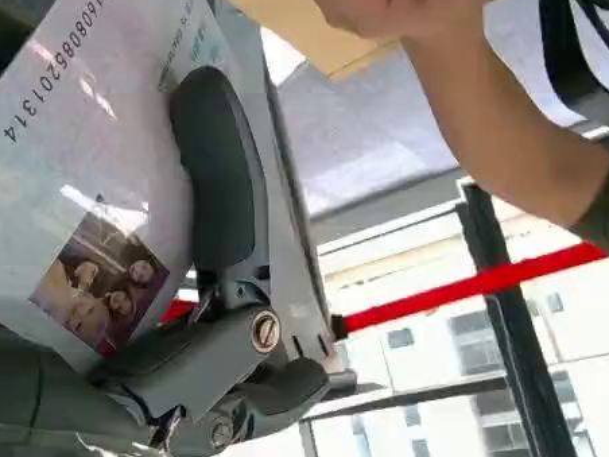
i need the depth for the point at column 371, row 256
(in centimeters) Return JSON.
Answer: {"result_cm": 401.5}
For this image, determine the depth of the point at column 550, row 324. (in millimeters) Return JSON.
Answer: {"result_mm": 3453}
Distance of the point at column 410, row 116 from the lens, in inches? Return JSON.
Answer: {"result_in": 103.3}
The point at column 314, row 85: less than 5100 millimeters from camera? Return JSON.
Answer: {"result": true}
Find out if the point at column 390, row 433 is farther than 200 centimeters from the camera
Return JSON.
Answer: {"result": true}
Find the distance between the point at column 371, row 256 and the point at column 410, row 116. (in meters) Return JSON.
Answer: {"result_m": 1.547}
